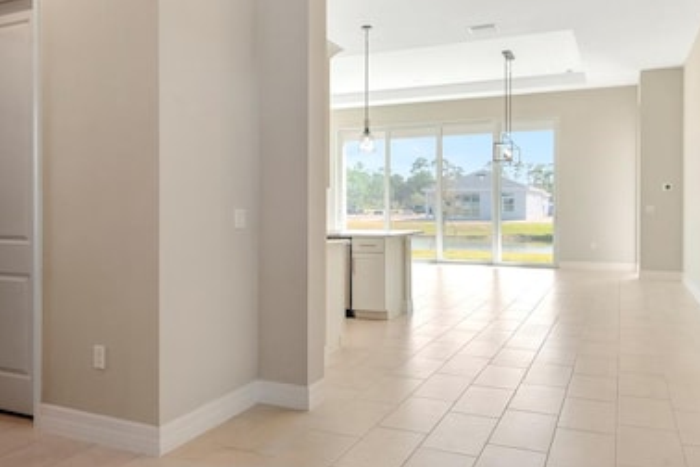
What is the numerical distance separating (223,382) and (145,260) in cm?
89

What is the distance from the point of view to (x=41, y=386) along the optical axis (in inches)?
128

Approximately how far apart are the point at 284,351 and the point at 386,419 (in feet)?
2.29

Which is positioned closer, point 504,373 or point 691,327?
point 504,373

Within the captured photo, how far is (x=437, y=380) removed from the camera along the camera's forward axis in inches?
165

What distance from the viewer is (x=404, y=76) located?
10.4 m

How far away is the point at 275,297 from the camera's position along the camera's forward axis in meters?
3.66

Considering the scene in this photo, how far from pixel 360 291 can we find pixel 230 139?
3.21 meters

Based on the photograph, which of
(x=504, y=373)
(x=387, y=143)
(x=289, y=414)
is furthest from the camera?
(x=387, y=143)

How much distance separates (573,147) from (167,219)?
962cm

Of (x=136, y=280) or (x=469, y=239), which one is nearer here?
(x=136, y=280)

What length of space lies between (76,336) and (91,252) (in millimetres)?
444

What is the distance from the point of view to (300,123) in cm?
354

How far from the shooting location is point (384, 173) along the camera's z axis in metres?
12.5

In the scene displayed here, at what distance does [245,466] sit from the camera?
285 centimetres

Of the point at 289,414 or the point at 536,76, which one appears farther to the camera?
the point at 536,76

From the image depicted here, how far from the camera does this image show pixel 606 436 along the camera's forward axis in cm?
327

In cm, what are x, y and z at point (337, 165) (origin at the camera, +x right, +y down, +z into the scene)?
(-27, -144, 1298)

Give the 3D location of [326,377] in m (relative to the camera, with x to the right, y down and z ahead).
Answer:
(-0.16, 0.97, 4.27)

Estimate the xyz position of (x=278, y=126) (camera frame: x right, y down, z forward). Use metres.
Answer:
(-0.42, -0.63, 3.60)

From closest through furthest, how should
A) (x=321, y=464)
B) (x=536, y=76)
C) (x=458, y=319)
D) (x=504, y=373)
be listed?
(x=321, y=464)
(x=504, y=373)
(x=458, y=319)
(x=536, y=76)

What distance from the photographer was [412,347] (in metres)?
5.18

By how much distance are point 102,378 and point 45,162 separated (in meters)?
1.17
